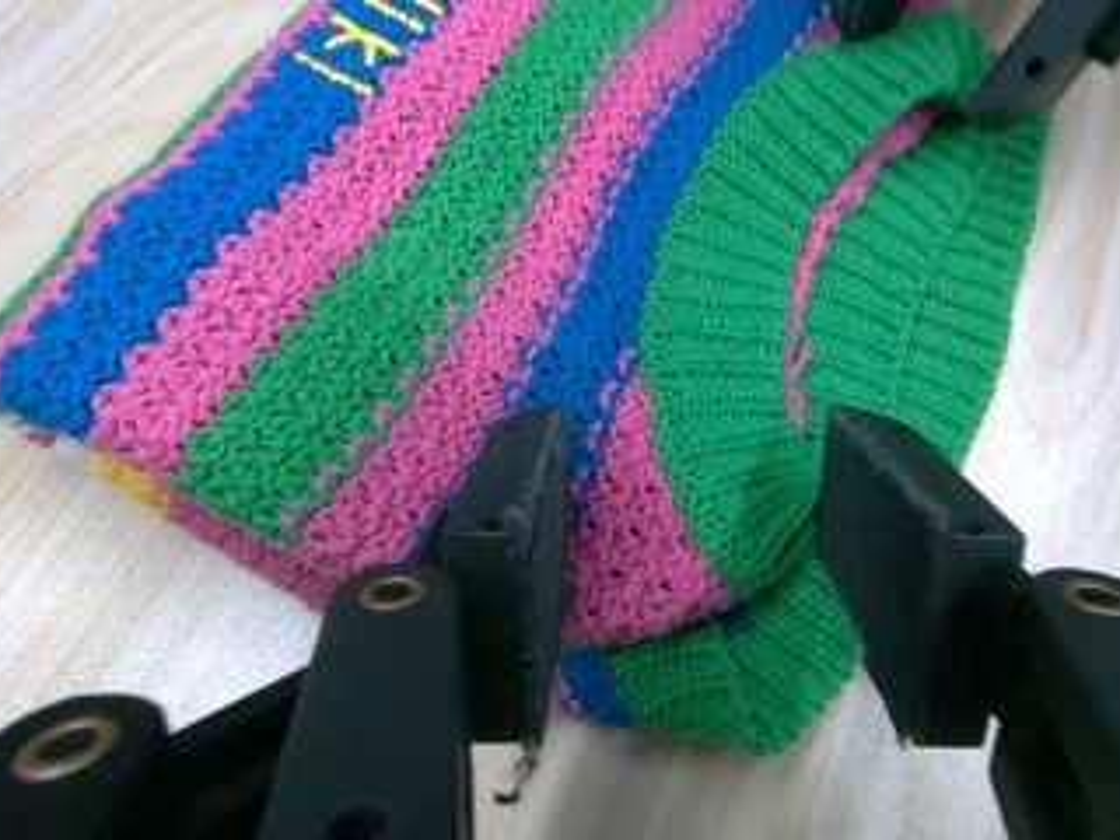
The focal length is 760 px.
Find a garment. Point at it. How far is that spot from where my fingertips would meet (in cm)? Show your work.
Where the fingertips would meet: at (695, 470), depth ≈ 11.4 cm
Garment: at (649, 215), depth ≈ 11.2 cm
Forward = object depth - fingertip depth = 11.2 - 11.4 = -0.2 cm
Right of the fingertips ≈ -0.7 cm
Down from the fingertips ≈ -3.8 cm
Straight-line distance = sqrt(forward^2 + right^2 + down^2) = sqrt((-0.2)^2 + (-0.7)^2 + (-3.8)^2) = 3.9 cm
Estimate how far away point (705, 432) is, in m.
0.10
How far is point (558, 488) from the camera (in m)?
0.09
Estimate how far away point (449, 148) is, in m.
0.11
